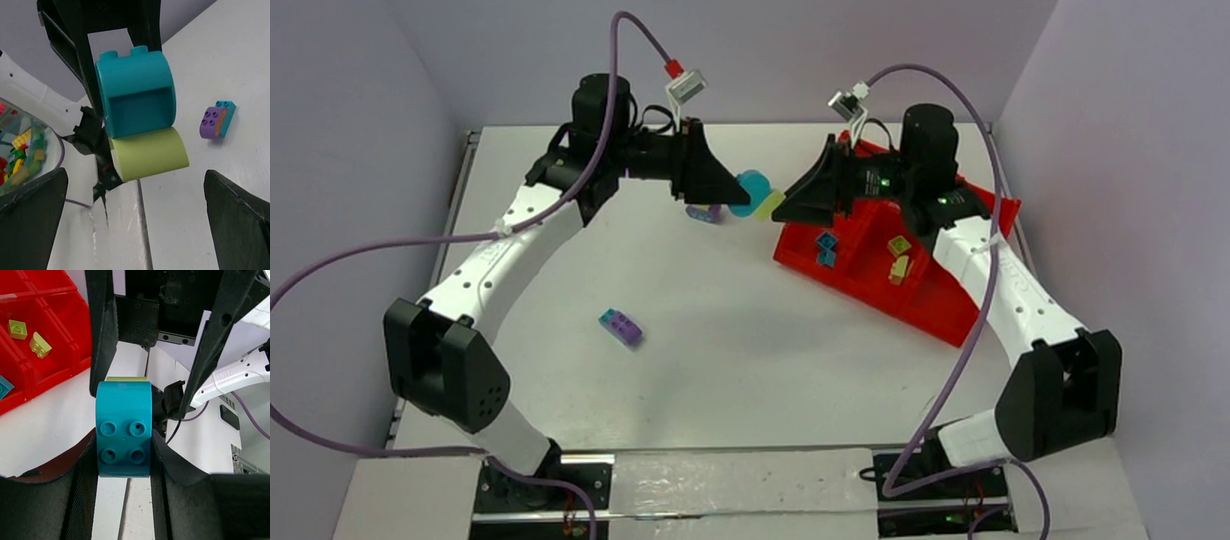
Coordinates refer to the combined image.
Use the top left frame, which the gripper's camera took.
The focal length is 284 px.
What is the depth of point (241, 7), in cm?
62.3
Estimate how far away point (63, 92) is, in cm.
90.1
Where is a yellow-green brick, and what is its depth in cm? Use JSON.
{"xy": [150, 153], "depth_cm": 12.6}
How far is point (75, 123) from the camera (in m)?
0.57
